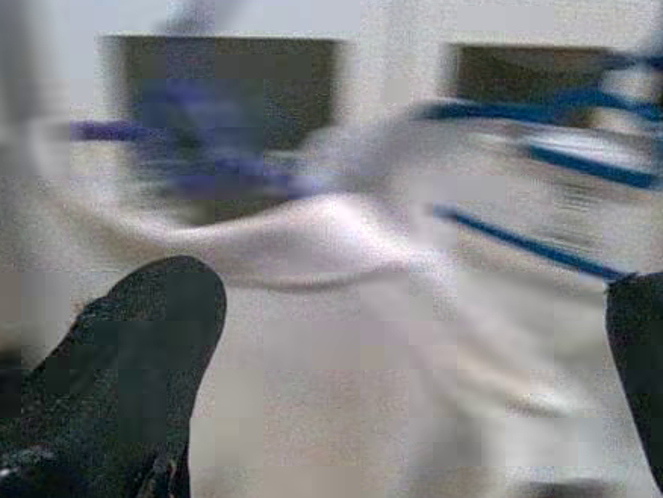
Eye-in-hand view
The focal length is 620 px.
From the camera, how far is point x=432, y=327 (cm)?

~20.7 cm

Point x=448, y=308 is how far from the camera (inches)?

~7.9 in

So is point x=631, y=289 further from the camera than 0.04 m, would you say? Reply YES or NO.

YES

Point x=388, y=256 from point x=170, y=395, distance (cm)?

~13.5 cm

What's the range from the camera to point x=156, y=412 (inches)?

~2.9 in

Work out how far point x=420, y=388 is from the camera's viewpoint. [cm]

~22.0 cm

